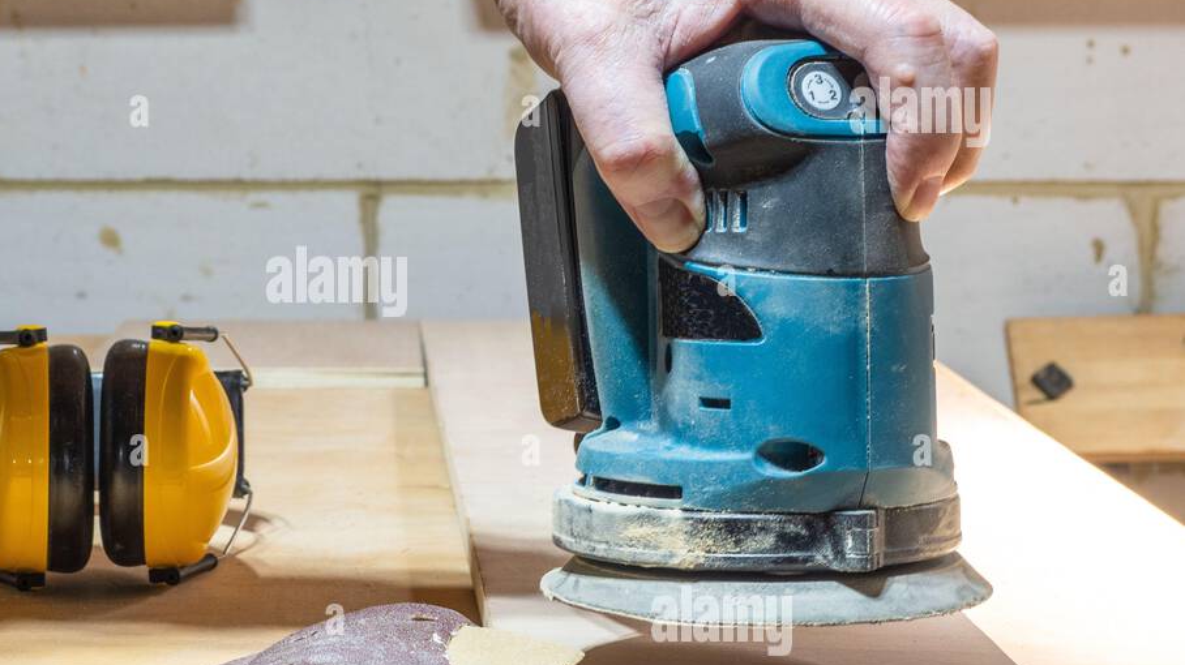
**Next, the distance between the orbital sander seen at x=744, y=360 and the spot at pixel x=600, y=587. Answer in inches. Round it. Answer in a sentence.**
I'd say 3 inches.

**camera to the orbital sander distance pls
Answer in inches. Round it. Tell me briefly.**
Estimated at 27 inches.

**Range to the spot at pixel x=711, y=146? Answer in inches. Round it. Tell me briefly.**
Estimated at 26 inches.

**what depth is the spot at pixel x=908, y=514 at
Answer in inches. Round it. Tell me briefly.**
Looks like 27 inches.

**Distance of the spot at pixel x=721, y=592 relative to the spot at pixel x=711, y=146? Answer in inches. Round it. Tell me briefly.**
Around 5 inches.

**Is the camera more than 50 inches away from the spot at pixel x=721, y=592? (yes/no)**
no

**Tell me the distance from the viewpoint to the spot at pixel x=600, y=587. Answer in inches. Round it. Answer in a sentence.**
That's 27 inches.

